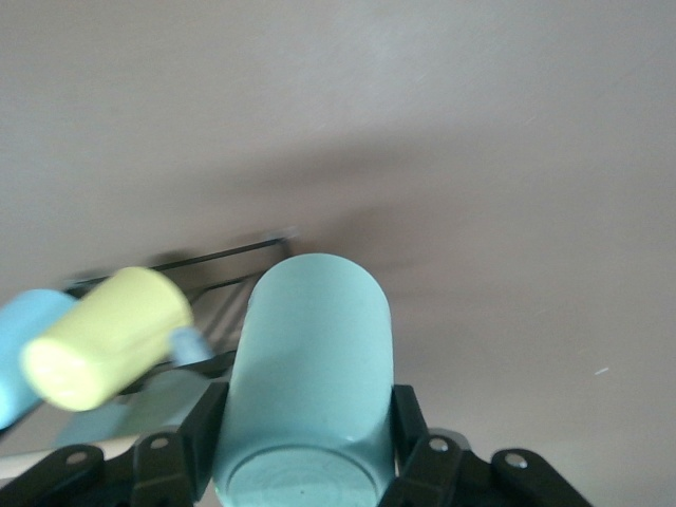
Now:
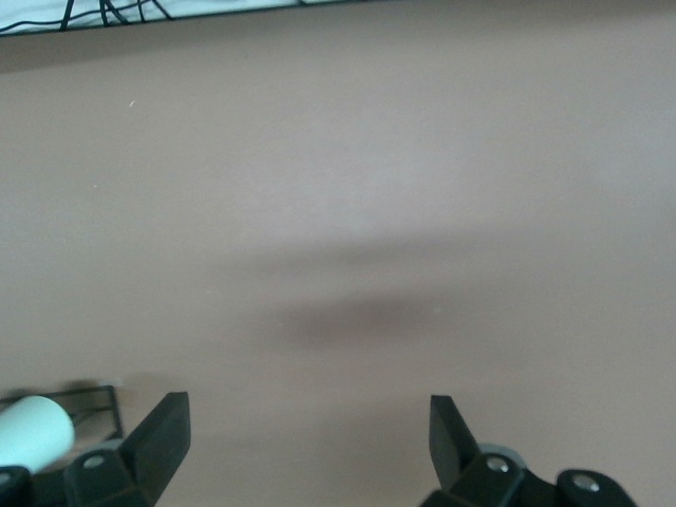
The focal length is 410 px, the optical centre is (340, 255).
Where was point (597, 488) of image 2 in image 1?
on the gripper
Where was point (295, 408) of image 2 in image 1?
[545, 241]
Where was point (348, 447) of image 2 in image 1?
[614, 287]
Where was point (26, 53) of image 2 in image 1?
out of view
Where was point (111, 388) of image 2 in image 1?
[281, 241]
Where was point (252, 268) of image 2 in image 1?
[492, 26]
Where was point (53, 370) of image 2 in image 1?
[199, 224]
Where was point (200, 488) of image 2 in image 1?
[410, 358]
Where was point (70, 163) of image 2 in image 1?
out of view
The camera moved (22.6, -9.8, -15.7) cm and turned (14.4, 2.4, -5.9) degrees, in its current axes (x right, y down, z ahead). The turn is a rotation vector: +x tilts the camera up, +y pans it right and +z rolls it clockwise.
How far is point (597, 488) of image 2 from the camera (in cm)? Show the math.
Match in image 1: it moves with the camera, so can't triangulate
Estimated depth: about 9.3 cm
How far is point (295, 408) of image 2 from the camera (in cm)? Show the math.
Match in image 1: (545, 241)
Lens distortion: small
Without the rotation = (545, 241) rotated by (-14.4, -2.4, 5.9) degrees = (525, 365)
Shift in x = 525 - 295 = 230 px
Pixels from centre = 525 - 340 = 185 px
Depth = (focal length * move right - pixels from centre * move ahead) / shift = (410 * 22.6 - 185 * (-15.7)) / 230 = (9266 - (-2904.5)) / 230 = 12170.5 / 230 = 52.9 cm
